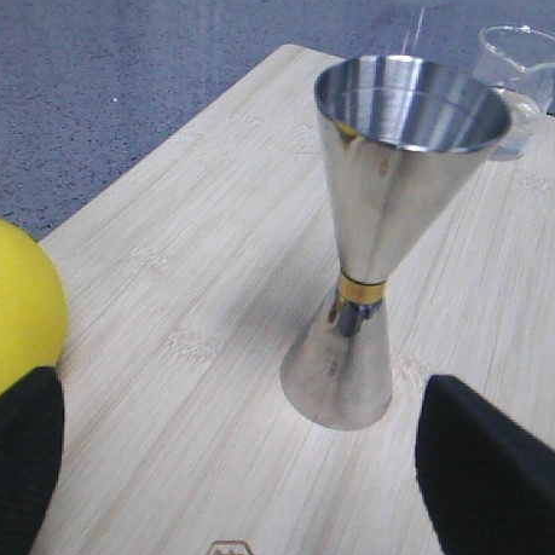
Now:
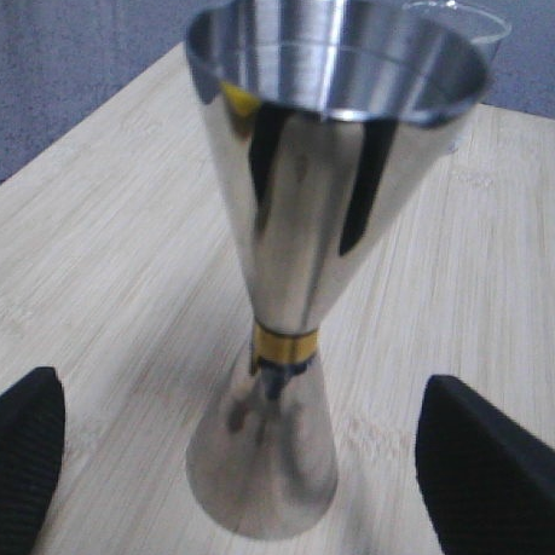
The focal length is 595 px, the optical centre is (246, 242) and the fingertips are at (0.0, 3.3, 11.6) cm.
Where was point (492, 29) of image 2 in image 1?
out of view
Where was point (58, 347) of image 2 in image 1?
[186, 287]
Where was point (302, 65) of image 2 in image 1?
[388, 103]
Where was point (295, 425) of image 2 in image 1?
[363, 350]
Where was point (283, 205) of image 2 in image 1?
[368, 199]
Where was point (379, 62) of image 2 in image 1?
[441, 104]
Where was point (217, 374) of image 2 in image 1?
[304, 316]
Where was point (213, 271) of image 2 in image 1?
[302, 241]
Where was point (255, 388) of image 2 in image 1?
[337, 321]
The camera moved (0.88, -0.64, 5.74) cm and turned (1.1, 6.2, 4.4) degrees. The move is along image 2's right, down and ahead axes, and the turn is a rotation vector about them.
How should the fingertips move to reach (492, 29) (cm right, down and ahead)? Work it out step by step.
In image 1: out of view, so can't triangulate
Estimated depth ≈ 27.7 cm
Right of the camera = (x - centre x) · depth / focal length = (492 - 246) · 27.7 / 595 = 11.5 cm
Down from the camera = (y - centre y) · depth / focal length = (29 - 242) · 27.7 / 595 = -9.9 cm
Offset = (right, down, depth) - fingertips = (11.5, -9.9, 27.7) - (0.0, 3.3, 11.6) = (11.5, -13.2, 16.1) cm
Would the fingertips close on that exact spot? no
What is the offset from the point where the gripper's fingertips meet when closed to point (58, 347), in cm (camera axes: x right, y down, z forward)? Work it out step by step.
In image 1: (186, 287)
Lens distortion: small
With the camera's turn undone = (186, 287) rotated by (-1.1, -6.2, -4.4) degrees = (124, 306)
Parallax in x = 124 - 58 = 66 px
Pixels from centre = 124 - 246 = -122 px
Depth = (focal length · move right - pixels from centre · move ahead) / parallax = (595 · 0.88 - (-122) · 5.74) / 66 = (523.6 - (-700.28)) / 66 = 1223.88 / 66 = 18.5 cm
Right of the camera = (x - centre x) · depth / focal length = (58 - 246) · 18.5 / 595 = -5.8 cm
Down from the camera = (y - centre y) · depth / focal length = (347 - 242) · 18.5 / 595 = 3.3 cm
Offset = (right, down, depth) - fingertips = (-5.8, 3.3, 18.5) - (0.0, 3.3, 11.6) = (-5.8, 0.0, 6.9) cm
Would the fingertips close on that exact spot? no
